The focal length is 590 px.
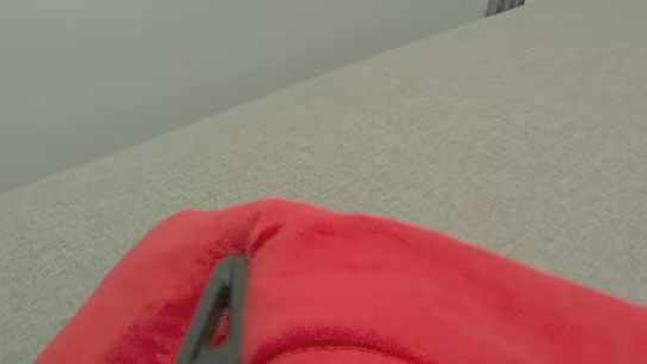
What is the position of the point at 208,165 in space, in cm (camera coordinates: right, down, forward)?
(-6.5, -0.9, 32.5)

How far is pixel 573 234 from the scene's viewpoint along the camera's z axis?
0.282m

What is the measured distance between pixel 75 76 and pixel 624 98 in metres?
0.485

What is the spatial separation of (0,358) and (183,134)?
0.196 metres

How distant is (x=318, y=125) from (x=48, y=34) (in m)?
0.326

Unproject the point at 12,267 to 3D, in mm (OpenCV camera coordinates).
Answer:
(-140, 38, 246)

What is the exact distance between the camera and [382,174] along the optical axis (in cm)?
31.6

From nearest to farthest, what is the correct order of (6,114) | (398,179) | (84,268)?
1. (84,268)
2. (398,179)
3. (6,114)

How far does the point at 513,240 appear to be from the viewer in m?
0.275

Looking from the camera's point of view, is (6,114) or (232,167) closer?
(232,167)

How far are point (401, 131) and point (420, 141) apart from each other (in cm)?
1.6

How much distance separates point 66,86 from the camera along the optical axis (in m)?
0.580

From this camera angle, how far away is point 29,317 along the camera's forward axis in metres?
0.220

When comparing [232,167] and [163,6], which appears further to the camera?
[163,6]

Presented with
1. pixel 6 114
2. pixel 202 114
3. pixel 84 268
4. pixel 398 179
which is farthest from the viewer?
pixel 202 114

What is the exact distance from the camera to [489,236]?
0.905 ft

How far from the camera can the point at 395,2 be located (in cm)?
91.5

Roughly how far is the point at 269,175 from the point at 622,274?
17.3cm

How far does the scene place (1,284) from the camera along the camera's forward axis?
23.6 cm

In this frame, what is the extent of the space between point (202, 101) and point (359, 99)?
368 mm

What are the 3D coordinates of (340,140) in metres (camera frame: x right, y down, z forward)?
(0.009, -0.024, 0.349)

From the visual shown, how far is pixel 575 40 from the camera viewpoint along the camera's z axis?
50.6 cm
